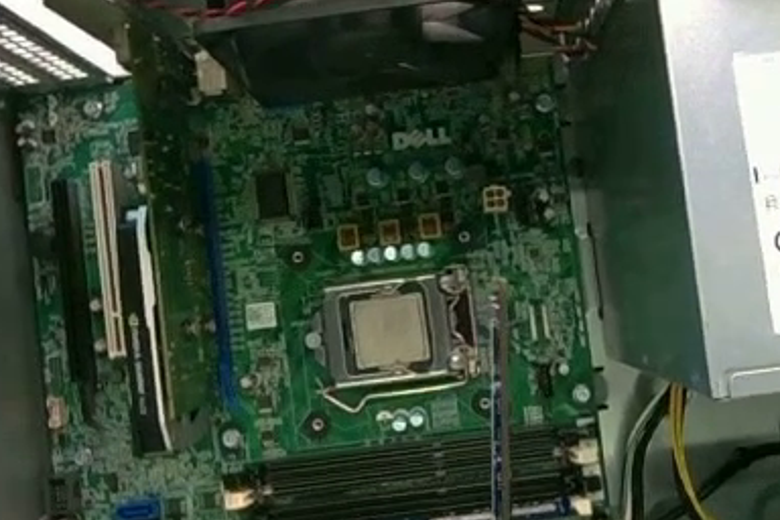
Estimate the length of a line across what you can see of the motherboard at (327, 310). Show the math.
Real size ≈ 24.2 cm
Opposite edges: (42, 340), (581, 285)
Size in pixels = √((581 − 42)² + (340 − 285)²) = 542 px
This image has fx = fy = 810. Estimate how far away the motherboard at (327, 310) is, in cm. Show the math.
Depth = focal length × real size ÷ size in pixels = 810 × 24.2 ÷ 542 = 36.2 cm
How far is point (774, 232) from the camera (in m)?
0.222
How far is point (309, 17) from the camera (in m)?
0.223
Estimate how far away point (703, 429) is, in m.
0.369
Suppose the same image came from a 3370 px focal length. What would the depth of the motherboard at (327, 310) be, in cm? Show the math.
Depth = focal length × real size ÷ size in pixels = 3370 × 24.2 ÷ 542 = 150.5 cm
